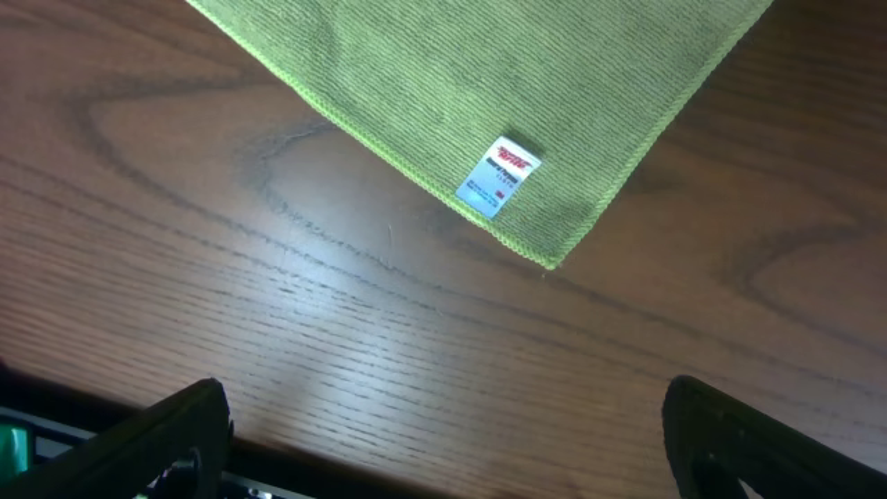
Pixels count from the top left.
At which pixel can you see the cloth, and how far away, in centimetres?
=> column 484, row 83, 19.8 centimeters
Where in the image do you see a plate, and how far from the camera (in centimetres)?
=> Not found
